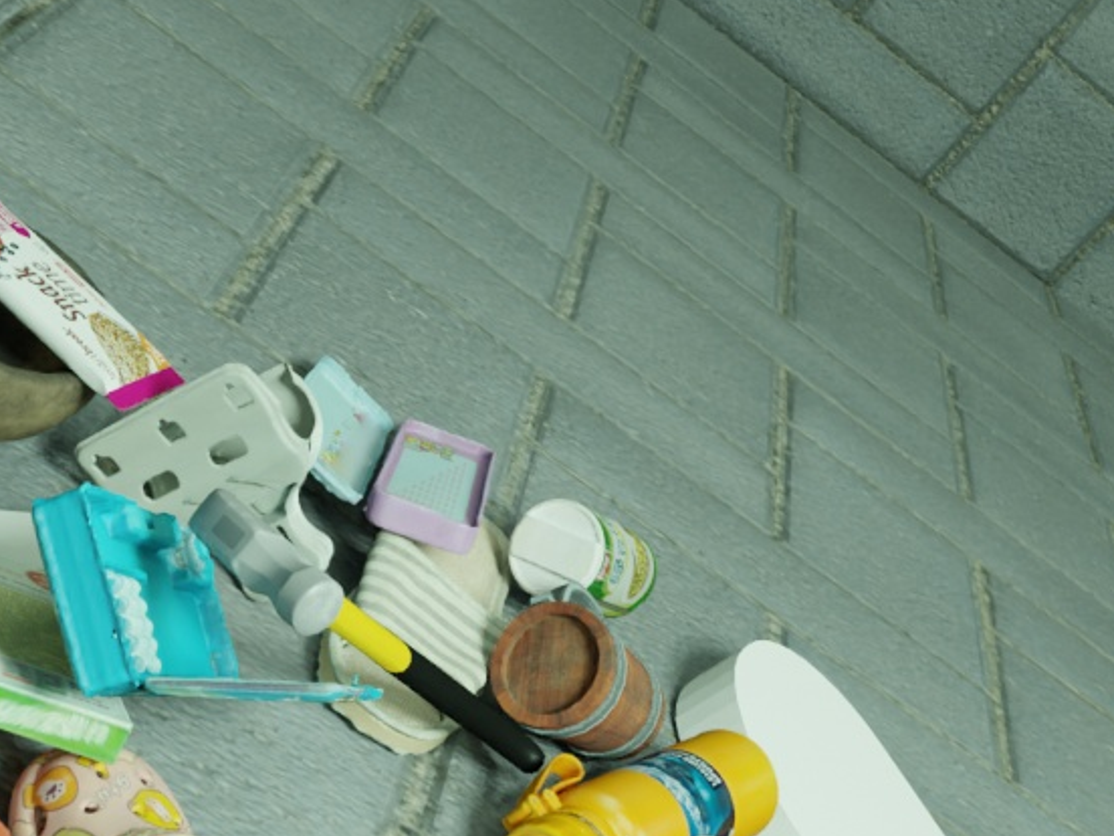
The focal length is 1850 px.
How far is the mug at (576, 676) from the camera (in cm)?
115.8
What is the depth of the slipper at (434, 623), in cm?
117.2
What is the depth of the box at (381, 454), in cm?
123.2
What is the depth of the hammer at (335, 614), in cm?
98.2
